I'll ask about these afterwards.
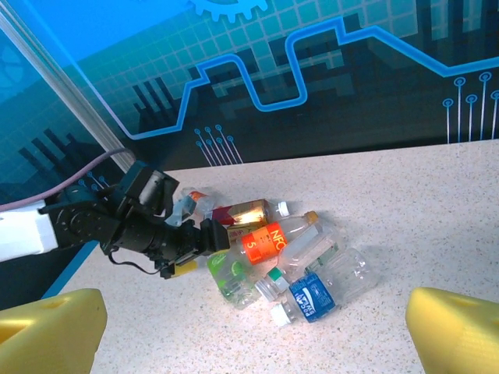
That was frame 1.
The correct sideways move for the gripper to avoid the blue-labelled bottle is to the left.
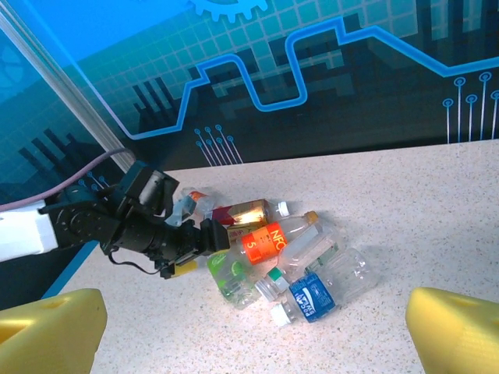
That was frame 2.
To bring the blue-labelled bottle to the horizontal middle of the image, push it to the left.
